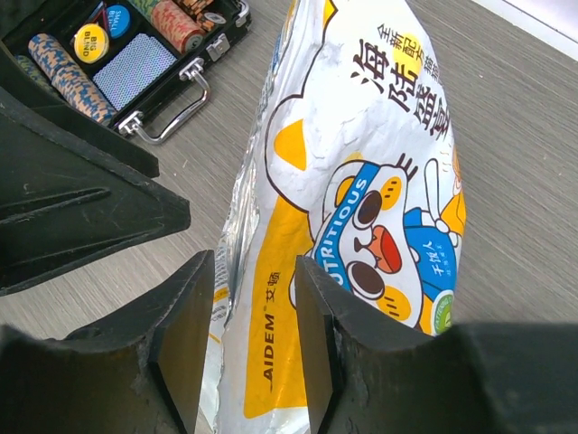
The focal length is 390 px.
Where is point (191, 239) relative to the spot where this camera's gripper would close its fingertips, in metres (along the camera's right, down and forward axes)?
(-0.097, 0.008, 0.287)

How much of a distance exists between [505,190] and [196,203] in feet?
1.07

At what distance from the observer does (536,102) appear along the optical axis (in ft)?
1.40

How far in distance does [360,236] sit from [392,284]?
0.04 m

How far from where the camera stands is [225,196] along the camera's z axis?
0.45m

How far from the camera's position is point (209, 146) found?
18.19 inches

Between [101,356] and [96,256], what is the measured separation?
10.7 cm

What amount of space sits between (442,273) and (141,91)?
1.227 ft

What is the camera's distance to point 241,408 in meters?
0.18

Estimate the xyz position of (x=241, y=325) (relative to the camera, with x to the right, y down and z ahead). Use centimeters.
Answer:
(-2.3, 5.1, 18.3)

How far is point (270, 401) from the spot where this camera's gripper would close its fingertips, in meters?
0.08

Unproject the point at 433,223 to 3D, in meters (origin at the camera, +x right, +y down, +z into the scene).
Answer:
(0.106, 0.005, 0.297)

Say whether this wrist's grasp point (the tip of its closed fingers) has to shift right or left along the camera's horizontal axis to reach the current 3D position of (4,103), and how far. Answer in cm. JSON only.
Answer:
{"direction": "left", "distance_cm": 6.9}

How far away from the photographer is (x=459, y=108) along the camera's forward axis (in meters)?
0.44

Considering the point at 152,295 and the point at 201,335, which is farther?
the point at 201,335

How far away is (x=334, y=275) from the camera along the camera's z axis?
0.23 meters

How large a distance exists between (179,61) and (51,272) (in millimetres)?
380

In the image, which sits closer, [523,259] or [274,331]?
[274,331]

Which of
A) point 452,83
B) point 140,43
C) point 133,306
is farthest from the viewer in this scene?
point 140,43

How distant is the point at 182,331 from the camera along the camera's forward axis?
0.301 feet

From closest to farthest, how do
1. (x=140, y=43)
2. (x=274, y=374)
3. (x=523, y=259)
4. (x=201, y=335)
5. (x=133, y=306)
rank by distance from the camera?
(x=133, y=306)
(x=201, y=335)
(x=274, y=374)
(x=523, y=259)
(x=140, y=43)

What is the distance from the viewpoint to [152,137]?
1.538 ft

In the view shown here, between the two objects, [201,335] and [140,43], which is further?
[140,43]

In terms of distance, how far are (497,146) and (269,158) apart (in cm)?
33.2

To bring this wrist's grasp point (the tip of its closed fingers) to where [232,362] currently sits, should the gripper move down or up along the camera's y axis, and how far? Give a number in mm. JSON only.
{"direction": "down", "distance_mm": 51}

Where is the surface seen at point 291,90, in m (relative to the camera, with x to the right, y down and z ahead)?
(0.001, -0.059, 0.182)

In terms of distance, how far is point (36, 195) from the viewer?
0.13m
